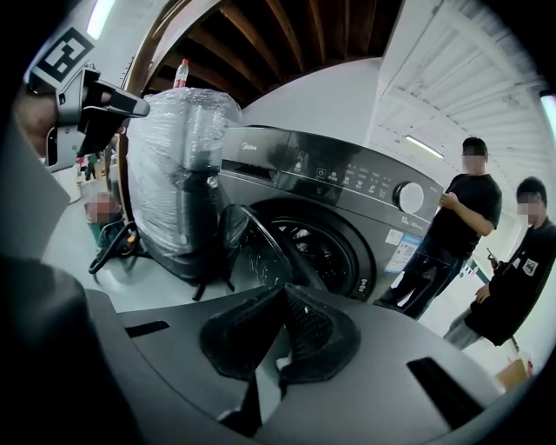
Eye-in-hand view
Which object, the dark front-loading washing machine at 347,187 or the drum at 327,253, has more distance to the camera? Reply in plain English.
I think the drum.
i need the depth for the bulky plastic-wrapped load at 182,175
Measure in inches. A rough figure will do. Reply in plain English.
It's roughly 19 in from the lens.
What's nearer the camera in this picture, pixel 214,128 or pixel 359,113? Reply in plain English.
Pixel 214,128 is the nearer one.
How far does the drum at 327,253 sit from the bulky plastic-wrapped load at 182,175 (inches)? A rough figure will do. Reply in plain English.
About 26 in apart.
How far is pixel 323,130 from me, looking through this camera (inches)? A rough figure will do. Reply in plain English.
Close to 52 in.
